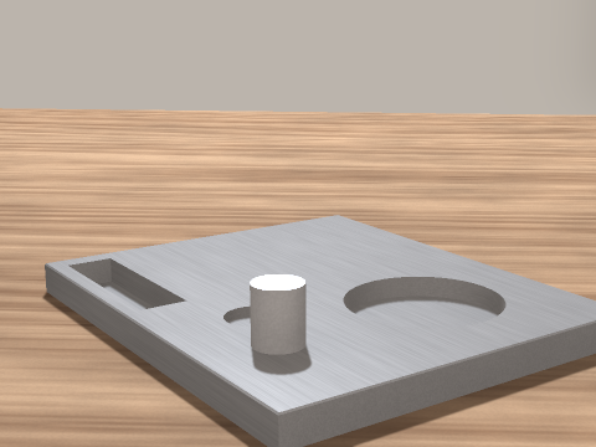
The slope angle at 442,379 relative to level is 90°.
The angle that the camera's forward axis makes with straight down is 76°.
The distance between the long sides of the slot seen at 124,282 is 0.016 metres.
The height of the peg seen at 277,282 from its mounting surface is 0.018 metres.
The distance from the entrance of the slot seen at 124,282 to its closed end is 0.009 metres.
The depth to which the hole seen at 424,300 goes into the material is 0.007 metres.
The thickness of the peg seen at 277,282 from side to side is 0.016 metres.
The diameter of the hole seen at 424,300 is 0.052 metres.
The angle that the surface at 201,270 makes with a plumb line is 90°.
